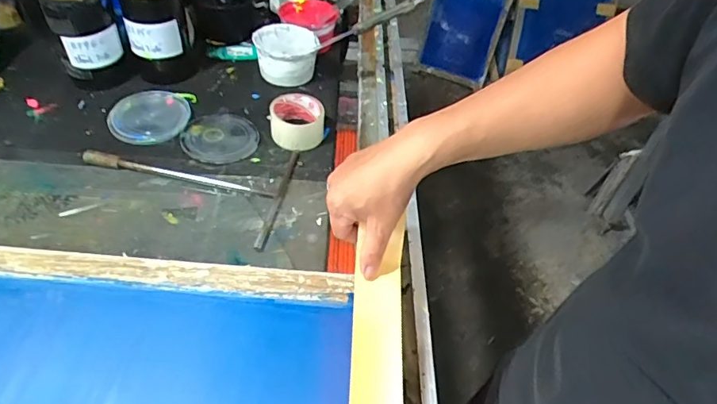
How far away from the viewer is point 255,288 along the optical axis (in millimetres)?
530

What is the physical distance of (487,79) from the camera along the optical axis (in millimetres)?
2383

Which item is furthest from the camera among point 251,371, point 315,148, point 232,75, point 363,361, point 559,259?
point 559,259

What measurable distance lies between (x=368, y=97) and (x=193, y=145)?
0.325 metres

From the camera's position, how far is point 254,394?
45.4cm

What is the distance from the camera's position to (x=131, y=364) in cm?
45.8

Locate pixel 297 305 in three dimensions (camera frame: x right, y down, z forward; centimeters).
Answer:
(-6.4, 10.9, 52.2)

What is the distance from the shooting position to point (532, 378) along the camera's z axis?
0.344 m

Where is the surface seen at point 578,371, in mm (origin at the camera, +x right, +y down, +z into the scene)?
(131, 101, 294)

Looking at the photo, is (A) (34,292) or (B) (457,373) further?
(B) (457,373)

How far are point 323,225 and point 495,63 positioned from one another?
1965mm

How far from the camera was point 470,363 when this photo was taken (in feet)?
4.668

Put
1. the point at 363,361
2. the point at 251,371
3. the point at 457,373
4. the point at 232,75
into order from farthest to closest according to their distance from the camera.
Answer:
1. the point at 457,373
2. the point at 232,75
3. the point at 363,361
4. the point at 251,371

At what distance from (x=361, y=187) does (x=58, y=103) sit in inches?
23.44

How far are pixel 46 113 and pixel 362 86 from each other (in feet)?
1.712

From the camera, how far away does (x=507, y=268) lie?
1.733 meters

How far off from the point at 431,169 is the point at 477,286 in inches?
50.30

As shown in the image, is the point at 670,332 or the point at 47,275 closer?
the point at 670,332

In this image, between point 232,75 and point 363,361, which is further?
point 232,75

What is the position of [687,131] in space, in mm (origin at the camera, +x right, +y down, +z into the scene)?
(180, -39, 270)

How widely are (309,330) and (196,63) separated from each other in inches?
23.13

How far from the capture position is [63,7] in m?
0.741

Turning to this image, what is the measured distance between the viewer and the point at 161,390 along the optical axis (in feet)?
1.461
